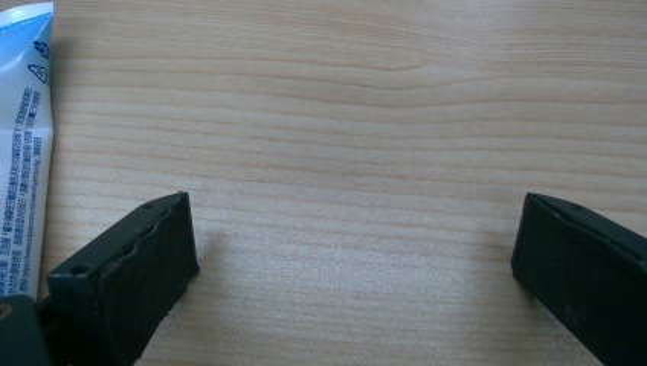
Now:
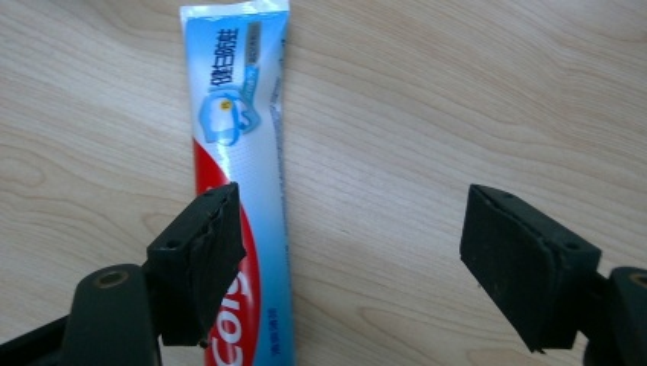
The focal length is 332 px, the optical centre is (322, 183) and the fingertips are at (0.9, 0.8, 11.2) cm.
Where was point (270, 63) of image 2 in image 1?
[12, 71]
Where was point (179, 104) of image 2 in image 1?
out of view
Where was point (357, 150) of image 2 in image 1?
[180, 161]
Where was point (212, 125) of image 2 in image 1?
out of view
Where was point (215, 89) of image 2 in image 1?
out of view
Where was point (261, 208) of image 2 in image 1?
out of view
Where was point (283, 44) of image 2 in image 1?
[39, 49]
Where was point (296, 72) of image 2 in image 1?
[83, 87]
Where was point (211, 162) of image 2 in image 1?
out of view
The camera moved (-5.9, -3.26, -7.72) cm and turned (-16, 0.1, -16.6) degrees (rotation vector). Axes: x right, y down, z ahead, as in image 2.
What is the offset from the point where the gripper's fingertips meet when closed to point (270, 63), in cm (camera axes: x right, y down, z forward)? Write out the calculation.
In image 1: (12, 71)
Lens distortion: small
With the camera's turn undone = (12, 71) rotated by (16, -0.1, 16.6) degrees = (18, -155)
Disparity in x = 18 − 270 = -252 px
Pixels from centre = 18 − 322 = -304 px
Depth = (focal length × move right − pixels from centre × move ahead) ÷ disparity = (332 × (-5.9) − (-304) × (-7.72)) ÷ (-252) = (-1958.8 − 2346.88) ÷ (-252) = -4305.68 ÷ (-252) = 17.1 cm
Right of the camera = (x − centre x) × depth ÷ focal length = (270 − 322) × 17.1 ÷ 332 = -2.7 cm
Down from the camera = (y − centre y) × depth ÷ focal length = (63 − 183) × 17.1 ÷ 332 = -6.2 cm
From the fingertips = (right, down, depth) − fingertips = (-2.7, -6.2, 17.1) − (0.9, 0.8, 11.2) = (-3.6, -7.0, 5.9) cm
Would the fingertips close on that exact spot? no
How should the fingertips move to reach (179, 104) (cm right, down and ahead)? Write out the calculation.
In image 1: out of view, so can't triangulate
Depth ≈ 17.7 cm
Right of the camera = (x − centre x) × depth ÷ focal length = (179 − 322) × 17.7 ÷ 332 = -7.6 cm
Down from the camera = (y − centre y) × depth ÷ focal length = (104 − 183) × 17.7 ÷ 332 = -4.2 cm
From the fingertips = (right, down, depth) − fingertips = (-7.6, -4.2, 17.7) − (0.9, 0.8, 11.2) = (-8.5, -5.0, 6.5) cm
Would the fingertips close on that exact spot? no
